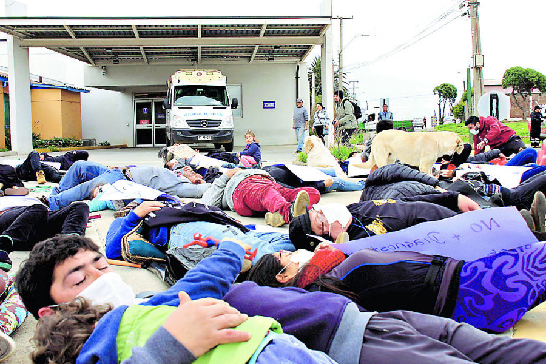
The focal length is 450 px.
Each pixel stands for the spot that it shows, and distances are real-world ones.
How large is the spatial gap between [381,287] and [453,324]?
421mm

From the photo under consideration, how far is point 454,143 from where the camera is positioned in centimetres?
668

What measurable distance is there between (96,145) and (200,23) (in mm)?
12162

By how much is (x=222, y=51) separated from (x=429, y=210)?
65.9 feet

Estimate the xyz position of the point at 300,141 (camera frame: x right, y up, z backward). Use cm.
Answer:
(102, 149, -1667)

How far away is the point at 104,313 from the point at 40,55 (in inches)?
1431

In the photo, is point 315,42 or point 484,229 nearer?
point 484,229

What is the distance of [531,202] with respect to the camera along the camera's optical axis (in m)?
4.01

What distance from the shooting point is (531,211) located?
3121mm

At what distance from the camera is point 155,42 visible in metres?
18.0

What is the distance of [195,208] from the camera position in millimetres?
3371

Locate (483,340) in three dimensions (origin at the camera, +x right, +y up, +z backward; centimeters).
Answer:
(74, -55, -158)

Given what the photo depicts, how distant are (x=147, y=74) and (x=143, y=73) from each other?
223 millimetres

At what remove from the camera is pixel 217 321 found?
1.37m

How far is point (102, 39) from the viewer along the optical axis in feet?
58.1

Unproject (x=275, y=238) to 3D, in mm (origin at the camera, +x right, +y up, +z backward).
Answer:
(15, -408, -3279)

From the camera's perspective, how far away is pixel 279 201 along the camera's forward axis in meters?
4.40

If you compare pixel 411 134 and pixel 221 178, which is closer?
pixel 221 178

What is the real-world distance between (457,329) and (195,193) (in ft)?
16.0

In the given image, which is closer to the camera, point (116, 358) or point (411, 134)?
point (116, 358)

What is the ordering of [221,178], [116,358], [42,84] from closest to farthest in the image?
[116,358]
[221,178]
[42,84]

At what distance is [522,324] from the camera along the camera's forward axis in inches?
85.9

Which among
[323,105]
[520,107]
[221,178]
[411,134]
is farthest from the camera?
[520,107]
